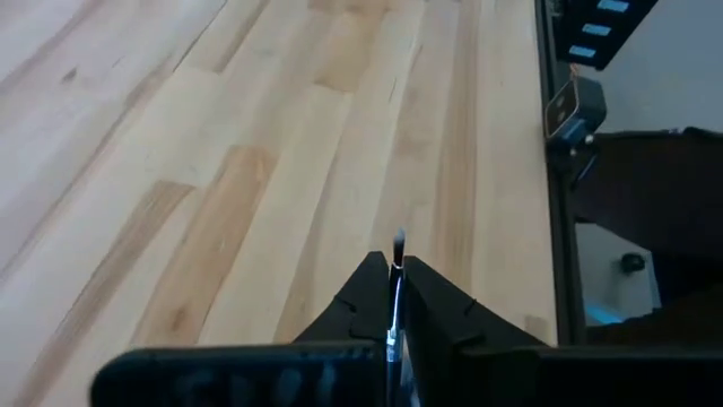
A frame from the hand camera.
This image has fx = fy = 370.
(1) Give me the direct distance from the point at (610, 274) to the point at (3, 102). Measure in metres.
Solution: 1.440 metres
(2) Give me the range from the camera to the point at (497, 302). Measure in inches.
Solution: 10.0 inches
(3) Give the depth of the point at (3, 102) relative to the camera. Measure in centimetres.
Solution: 30.9 centimetres
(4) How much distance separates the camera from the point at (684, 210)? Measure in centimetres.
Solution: 57.9 centimetres
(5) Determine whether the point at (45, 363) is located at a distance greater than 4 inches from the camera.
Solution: yes
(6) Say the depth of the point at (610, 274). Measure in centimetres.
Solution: 117.8 centimetres
